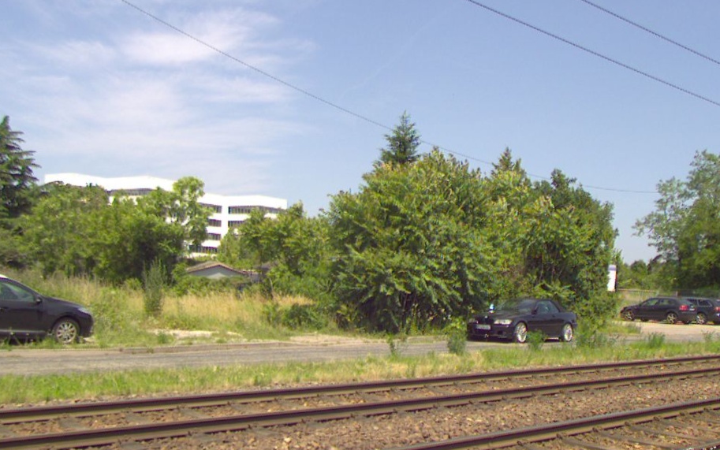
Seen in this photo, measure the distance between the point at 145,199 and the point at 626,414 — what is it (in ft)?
163

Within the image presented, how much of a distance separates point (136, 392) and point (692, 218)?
6790cm

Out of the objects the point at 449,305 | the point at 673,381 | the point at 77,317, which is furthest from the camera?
the point at 449,305

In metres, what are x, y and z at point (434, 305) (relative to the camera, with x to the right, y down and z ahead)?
(2.30, 2.40, 24.17)

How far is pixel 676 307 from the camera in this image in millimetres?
42935

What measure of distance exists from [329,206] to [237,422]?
16029mm

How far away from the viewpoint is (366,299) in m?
23.4

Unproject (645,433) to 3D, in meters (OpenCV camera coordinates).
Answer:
(3.19, 2.25, 8.68)

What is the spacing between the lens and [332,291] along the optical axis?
24.0 meters

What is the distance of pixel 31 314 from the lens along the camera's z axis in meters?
16.0

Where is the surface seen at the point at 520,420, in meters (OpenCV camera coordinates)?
(1.87, 2.20, 9.02)

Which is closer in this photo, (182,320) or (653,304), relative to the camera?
(182,320)

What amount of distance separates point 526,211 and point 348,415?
905 inches

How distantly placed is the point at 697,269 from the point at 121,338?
62.2 meters

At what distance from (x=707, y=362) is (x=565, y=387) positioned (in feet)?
23.0

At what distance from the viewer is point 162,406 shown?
8.92 metres

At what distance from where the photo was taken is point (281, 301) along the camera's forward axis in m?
26.6

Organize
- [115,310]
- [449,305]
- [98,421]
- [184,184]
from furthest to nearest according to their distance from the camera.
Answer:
1. [184,184]
2. [449,305]
3. [115,310]
4. [98,421]

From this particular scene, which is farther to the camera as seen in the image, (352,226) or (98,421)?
(352,226)

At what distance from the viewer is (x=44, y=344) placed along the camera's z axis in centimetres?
1559

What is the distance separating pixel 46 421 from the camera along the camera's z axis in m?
7.88

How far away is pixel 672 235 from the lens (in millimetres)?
77903
